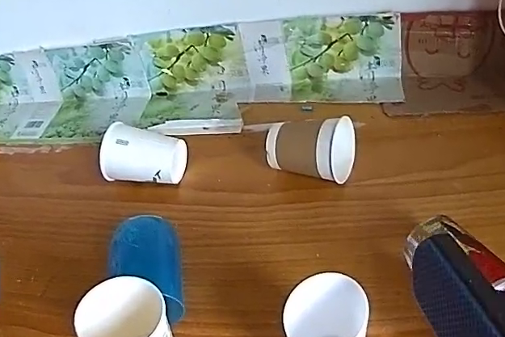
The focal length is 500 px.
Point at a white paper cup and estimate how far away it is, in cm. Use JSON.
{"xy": [140, 153], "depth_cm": 55.5}
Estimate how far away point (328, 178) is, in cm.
50.6
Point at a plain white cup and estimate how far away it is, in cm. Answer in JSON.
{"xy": [326, 331], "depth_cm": 32.8}
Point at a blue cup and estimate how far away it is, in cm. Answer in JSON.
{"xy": [144, 251], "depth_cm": 42.7}
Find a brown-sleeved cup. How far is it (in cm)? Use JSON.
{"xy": [309, 149], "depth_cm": 50.3}
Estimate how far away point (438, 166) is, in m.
0.51
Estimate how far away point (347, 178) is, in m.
0.53
